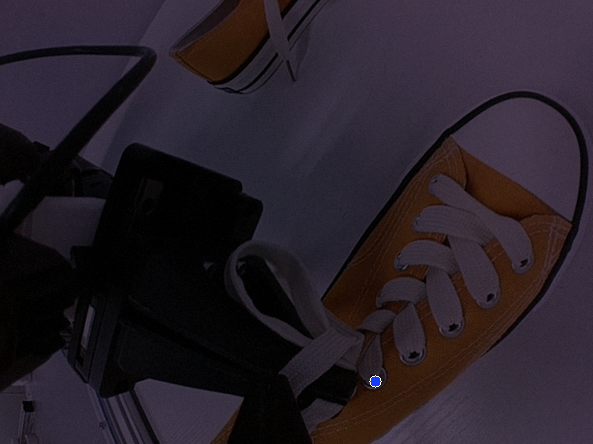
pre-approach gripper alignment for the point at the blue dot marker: 36 mm right; 15 mm down
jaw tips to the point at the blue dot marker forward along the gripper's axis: 10 mm
